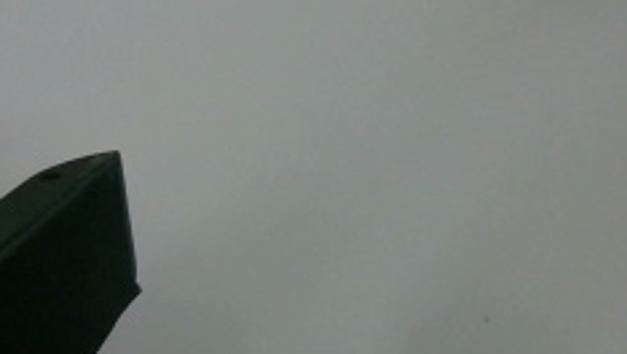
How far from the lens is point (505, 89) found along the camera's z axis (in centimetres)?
27.6

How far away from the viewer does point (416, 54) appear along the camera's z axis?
30.0 centimetres

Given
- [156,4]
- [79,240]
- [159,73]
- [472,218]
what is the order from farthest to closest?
[156,4] > [159,73] > [472,218] > [79,240]

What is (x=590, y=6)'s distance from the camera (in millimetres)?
318

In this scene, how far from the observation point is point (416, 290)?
0.681 feet

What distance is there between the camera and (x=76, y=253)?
0.079 meters

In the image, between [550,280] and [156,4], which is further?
[156,4]

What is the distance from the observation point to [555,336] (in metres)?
0.191

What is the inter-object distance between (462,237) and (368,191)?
0.043 metres

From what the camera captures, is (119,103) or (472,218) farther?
(119,103)

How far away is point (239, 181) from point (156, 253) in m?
0.045

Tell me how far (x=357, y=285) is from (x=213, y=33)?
0.602ft

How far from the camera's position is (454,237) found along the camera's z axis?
22.1cm

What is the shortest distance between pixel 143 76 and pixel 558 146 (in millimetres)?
209

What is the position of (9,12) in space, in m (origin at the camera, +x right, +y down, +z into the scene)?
(-0.185, -0.101, 0.364)

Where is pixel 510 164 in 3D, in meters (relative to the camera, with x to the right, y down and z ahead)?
(0.085, -0.005, 0.243)

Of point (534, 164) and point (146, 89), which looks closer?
point (534, 164)

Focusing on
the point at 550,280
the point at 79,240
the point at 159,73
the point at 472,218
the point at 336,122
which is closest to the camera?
the point at 79,240

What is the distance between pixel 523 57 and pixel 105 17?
242 millimetres

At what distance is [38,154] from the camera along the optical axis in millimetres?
273

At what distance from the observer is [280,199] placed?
24.2 centimetres

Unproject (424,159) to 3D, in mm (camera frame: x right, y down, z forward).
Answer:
(49, -8, 250)

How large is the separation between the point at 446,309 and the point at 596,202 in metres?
0.080
